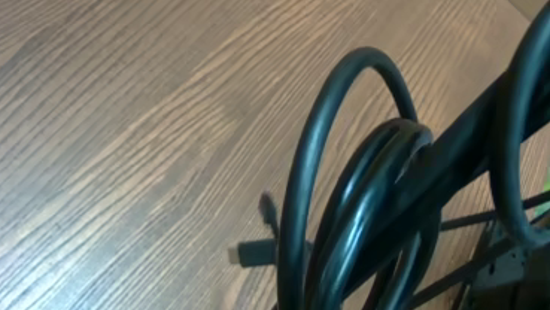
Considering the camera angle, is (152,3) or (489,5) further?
(489,5)

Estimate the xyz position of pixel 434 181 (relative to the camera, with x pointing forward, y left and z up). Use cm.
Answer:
(8.9, -3.0, -0.5)

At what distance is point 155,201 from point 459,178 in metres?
0.38

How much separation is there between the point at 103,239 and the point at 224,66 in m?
0.22

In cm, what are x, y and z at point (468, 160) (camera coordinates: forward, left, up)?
(8.5, -3.5, -0.1)

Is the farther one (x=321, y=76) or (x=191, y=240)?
(x=321, y=76)

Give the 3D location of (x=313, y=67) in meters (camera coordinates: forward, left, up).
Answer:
(0.575, -0.046, 0.101)

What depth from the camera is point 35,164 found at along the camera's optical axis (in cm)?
41.3

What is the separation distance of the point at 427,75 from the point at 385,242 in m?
0.59

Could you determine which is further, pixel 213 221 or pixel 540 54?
pixel 213 221

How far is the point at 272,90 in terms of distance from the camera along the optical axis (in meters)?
0.54

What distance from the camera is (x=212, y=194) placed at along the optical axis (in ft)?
1.50

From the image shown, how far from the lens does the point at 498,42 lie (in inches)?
29.18

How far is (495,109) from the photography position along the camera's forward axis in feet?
0.26

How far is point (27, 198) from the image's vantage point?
39.9 centimetres

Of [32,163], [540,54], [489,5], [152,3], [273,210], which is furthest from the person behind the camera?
[489,5]

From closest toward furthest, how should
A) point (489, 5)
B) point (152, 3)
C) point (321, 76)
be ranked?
1. point (152, 3)
2. point (321, 76)
3. point (489, 5)

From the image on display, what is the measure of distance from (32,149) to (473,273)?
1.437 ft

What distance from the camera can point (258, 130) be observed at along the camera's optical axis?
508 millimetres

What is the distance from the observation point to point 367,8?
0.66 metres

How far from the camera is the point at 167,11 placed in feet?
1.76

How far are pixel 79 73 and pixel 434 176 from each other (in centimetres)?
43.8
